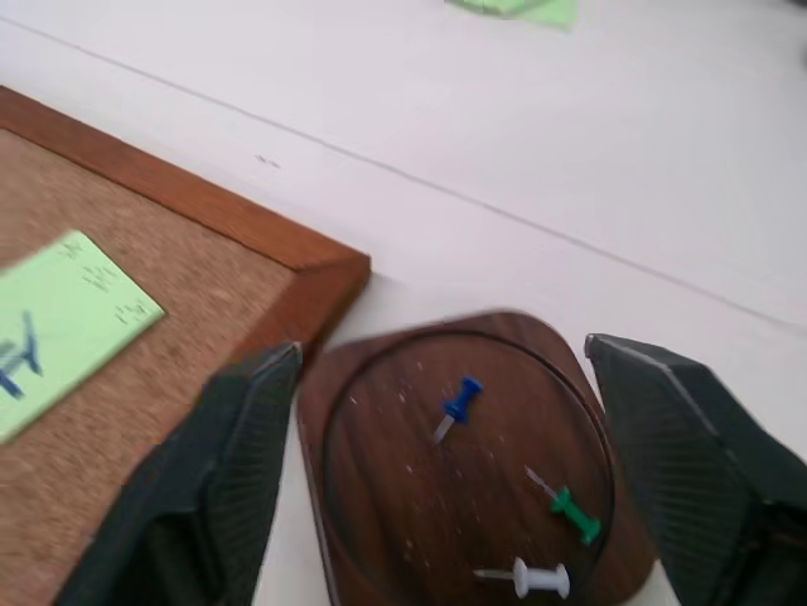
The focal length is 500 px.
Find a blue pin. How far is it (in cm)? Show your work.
Location: (455, 409)
Edges: (441, 440), (471, 377)
Apparent size = √((471 − 441)² + (440 − 377)²) = 70 px
Real size ≈ 2.1 cm
Depth = focal length × real size / apparent size = 500 × 2.1 / 70 = 15.0 cm
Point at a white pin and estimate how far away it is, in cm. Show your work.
Location: (527, 580)
Edges: (489, 578), (568, 578)
Apparent size = 568 − 489 = 79 px
Real size ≈ 2.0 cm
Depth = focal length × real size / apparent size = 500 × 2.0 / 79 = 12.7 cm
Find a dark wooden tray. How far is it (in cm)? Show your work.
Location: (416, 514)
Edges: (309, 476), (600, 452)
Apparent size = √((600 − 309)² + (476 − 452)²) = 292 px
Real size ≈ 8.5 cm
Depth = focal length × real size / apparent size = 500 × 8.5 / 292 = 14.6 cm
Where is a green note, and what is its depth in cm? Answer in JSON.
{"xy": [71, 309], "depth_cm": 15.7}
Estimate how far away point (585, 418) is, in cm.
15.0
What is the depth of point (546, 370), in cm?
15.8
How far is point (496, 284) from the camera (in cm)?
19.1
